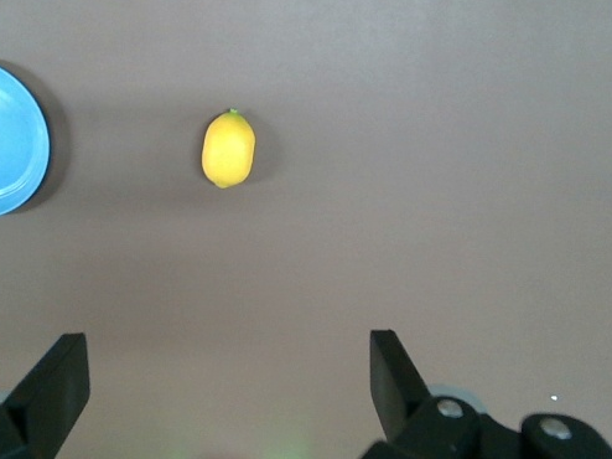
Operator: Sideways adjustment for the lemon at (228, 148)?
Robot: That's 23 millimetres to the left.
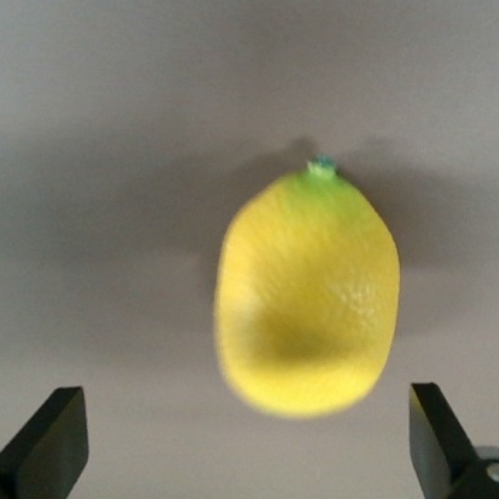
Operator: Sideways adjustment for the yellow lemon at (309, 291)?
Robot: That's 18 millimetres to the right.
